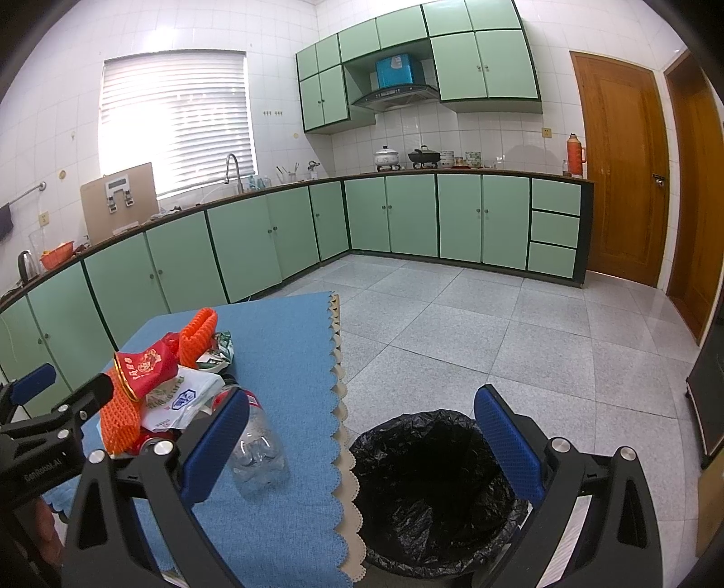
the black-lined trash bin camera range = 0.53 m.
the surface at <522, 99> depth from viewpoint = 1.32 m.
